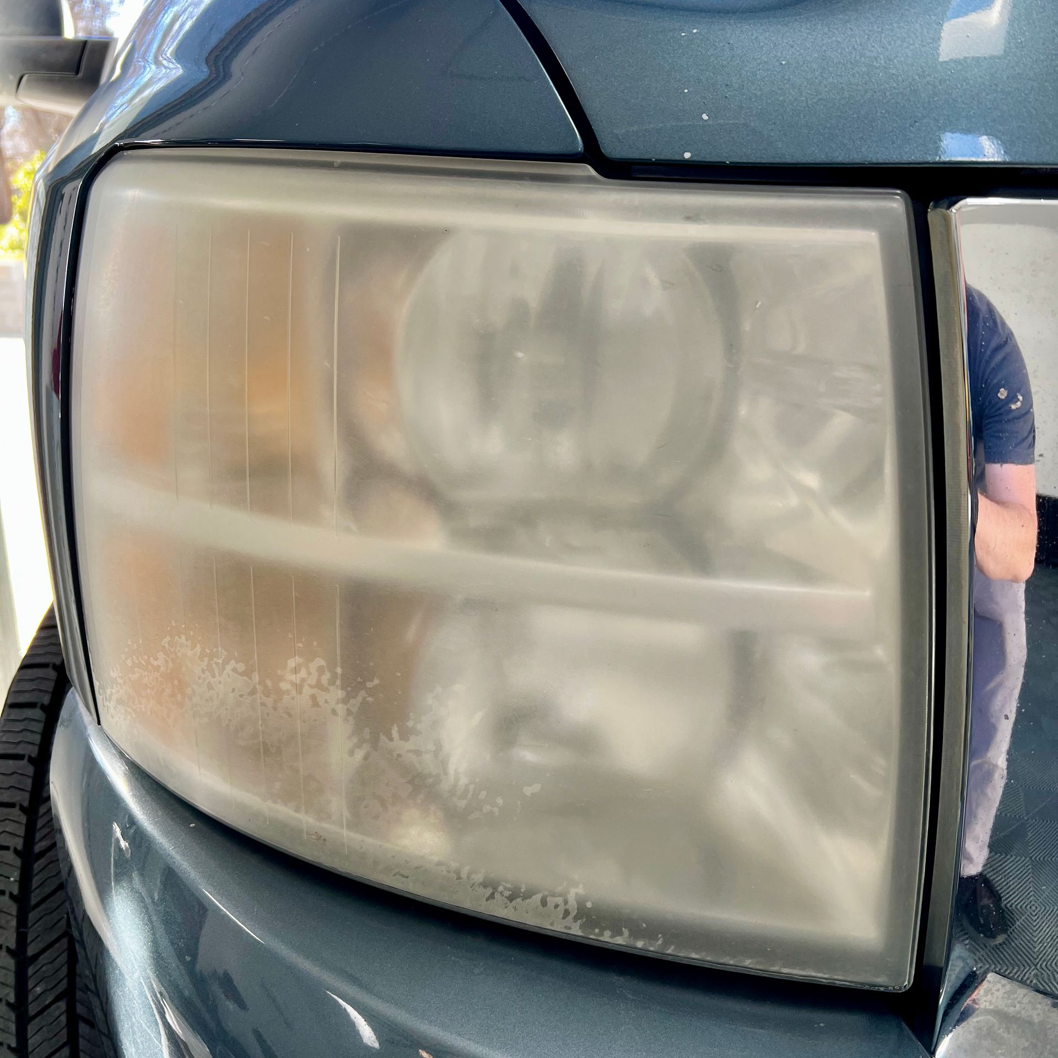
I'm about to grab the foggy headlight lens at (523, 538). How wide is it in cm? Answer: 47.0 cm
